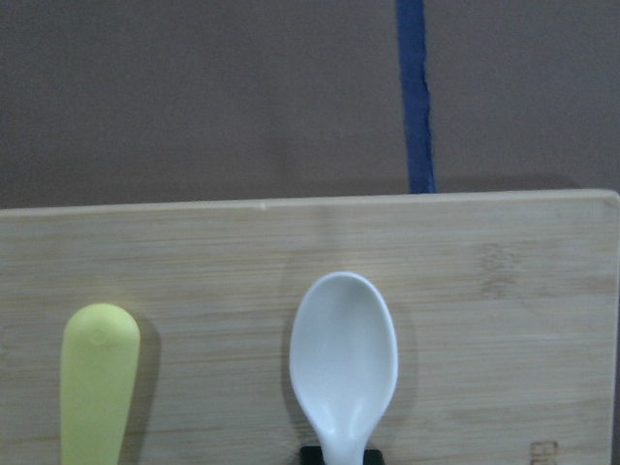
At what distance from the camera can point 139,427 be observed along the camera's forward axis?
5.68 inches

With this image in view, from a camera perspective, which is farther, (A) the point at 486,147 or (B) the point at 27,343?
(A) the point at 486,147

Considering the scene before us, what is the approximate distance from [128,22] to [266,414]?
0.136m

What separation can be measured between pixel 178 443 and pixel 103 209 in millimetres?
78

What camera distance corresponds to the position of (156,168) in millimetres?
153

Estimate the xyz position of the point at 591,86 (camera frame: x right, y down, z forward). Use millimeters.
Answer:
(100, -53, 159)

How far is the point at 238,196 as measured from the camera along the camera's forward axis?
0.155m

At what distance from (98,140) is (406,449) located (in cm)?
14.6

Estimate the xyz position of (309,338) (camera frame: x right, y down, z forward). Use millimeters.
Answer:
(0, 32, 139)

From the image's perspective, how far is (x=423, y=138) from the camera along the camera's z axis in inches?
6.20

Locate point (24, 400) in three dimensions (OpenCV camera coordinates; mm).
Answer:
(-89, 51, 139)

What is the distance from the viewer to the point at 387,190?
0.158m

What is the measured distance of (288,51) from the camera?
152 mm

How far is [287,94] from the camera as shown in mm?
153

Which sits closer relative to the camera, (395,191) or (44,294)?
(44,294)

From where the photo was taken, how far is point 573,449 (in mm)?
155

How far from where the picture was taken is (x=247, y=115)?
15.3 centimetres

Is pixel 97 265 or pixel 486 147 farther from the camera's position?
pixel 486 147

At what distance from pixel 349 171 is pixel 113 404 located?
0.348ft

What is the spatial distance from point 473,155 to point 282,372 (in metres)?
0.099

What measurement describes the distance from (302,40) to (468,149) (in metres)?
0.069
